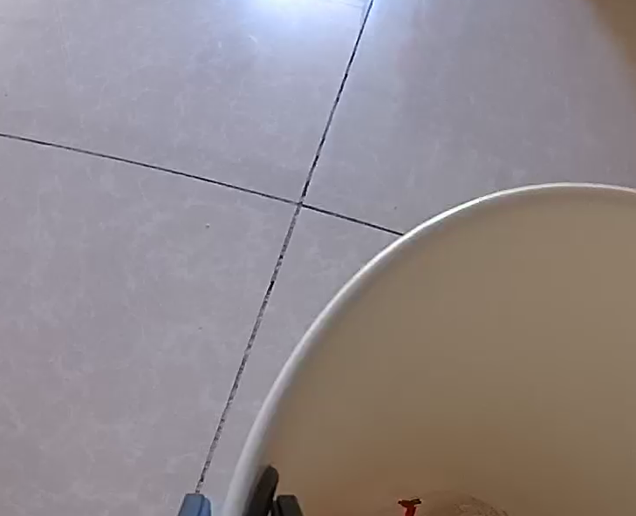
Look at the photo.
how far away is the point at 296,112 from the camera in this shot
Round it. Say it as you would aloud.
fifty-five centimetres
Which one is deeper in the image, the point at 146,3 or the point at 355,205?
the point at 146,3
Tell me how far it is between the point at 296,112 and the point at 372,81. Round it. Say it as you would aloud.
nine centimetres
